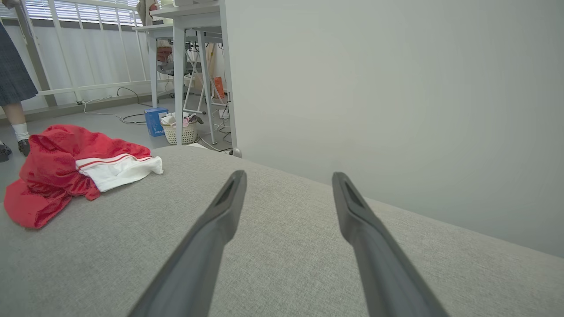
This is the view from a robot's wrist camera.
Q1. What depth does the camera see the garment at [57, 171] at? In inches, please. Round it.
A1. ~12 inches

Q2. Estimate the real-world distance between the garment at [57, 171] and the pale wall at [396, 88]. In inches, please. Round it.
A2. ~24 inches

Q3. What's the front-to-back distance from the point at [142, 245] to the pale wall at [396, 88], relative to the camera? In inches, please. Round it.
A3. ~8 inches

